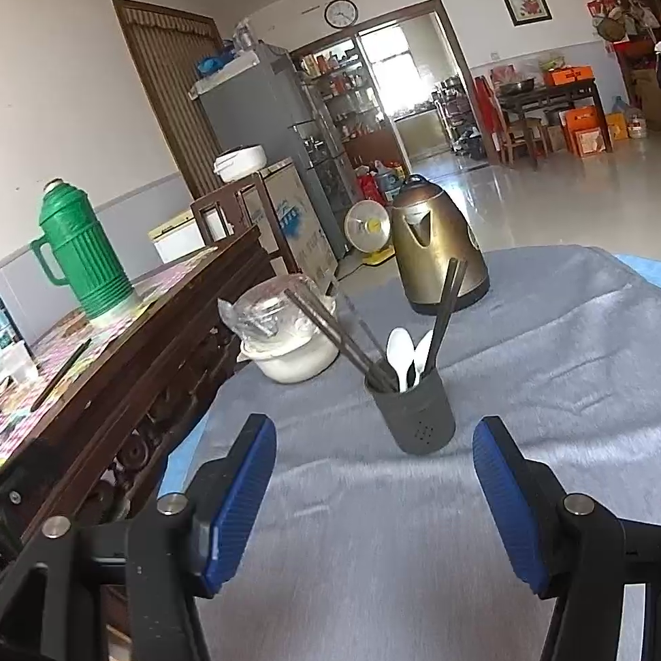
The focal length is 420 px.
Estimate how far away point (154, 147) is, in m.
2.241
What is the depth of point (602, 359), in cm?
47.1
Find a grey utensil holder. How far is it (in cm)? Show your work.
Position in the image: (418, 416)
Edge pixels: (385, 422), (448, 401)
Size in the image = sqrt((448 - 385)^2 + (422 - 401)^2) = 66 px
True size: about 7.3 cm
Distance from the camera = focal length * true size / size in the image = 420 * 7.3 / 66 = 46.5 cm
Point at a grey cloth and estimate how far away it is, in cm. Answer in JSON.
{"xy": [376, 591], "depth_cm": 32.5}
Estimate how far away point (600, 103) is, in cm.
327.5
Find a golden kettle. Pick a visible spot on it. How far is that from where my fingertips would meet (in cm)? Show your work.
Where the fingertips would meet: at (373, 425), depth: about 12.9 cm
Golden kettle: at (429, 229), depth: about 67.2 cm
Forward = object depth - fingertip depth = 67.2 - 12.9 = 54.3 cm
Right of the fingertips: about 9.7 cm
Down from the fingertips: about -17.0 cm
Total distance = sqrt(forward^2 + right^2 + down^2) = sqrt(54.3^2 + 9.7^2 + (-17.0)^2) = 57.7 cm
